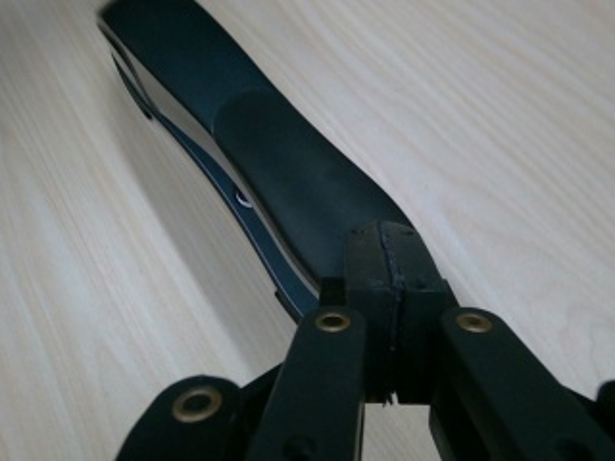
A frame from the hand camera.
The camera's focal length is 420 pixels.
Q1. Tell me if point (343, 146) is farther away than point (494, 308). (yes/no)
A1. Yes.

Q2. point (47, 104) further than 50 centimeters from cam
(yes/no)
A2. No.

Q3. what depth is point (83, 273) at
I need it in cm. Tell me briefly.
A3. Around 21.8 centimeters.

